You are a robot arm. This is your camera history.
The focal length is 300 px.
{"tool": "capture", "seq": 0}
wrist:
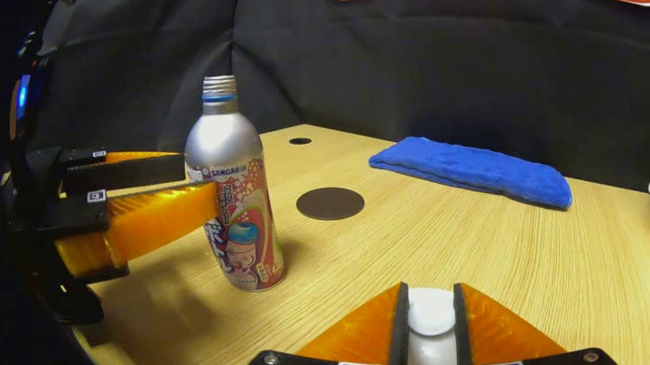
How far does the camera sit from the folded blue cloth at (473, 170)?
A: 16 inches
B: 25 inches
A

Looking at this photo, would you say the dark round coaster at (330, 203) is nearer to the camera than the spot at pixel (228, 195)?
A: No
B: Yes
A

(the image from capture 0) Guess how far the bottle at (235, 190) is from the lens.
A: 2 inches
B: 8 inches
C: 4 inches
B

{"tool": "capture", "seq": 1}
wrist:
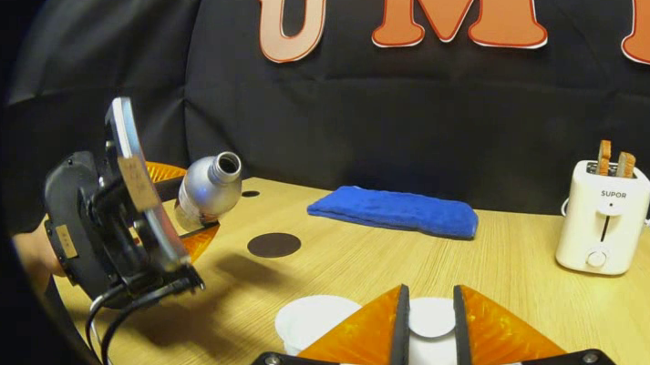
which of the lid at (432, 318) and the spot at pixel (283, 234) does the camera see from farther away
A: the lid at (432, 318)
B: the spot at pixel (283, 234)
B

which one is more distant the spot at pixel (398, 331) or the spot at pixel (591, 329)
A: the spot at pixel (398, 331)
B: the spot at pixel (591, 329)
B

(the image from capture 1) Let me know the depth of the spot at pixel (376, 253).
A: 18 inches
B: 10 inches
A

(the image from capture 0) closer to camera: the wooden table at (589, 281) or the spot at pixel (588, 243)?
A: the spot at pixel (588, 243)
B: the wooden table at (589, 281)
B

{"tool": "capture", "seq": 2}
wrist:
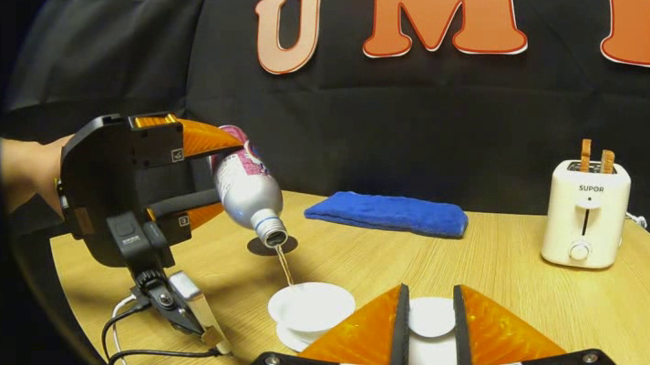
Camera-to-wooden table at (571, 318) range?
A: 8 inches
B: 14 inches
A

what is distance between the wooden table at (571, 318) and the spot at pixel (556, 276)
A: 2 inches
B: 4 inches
B

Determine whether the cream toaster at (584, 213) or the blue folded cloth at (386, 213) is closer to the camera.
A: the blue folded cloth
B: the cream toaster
B

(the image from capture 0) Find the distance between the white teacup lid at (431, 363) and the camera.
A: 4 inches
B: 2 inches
A

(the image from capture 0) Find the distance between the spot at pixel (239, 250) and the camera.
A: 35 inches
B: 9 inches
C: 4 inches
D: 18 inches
B

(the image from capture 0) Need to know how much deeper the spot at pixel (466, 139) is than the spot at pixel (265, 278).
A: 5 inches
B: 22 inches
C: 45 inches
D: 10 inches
D

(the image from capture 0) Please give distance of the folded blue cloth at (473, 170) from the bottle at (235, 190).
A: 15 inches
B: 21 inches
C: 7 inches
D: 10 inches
A

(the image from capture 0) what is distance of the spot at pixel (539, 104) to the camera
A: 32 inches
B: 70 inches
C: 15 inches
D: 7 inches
C

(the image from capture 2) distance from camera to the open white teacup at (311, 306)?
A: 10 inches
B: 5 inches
A

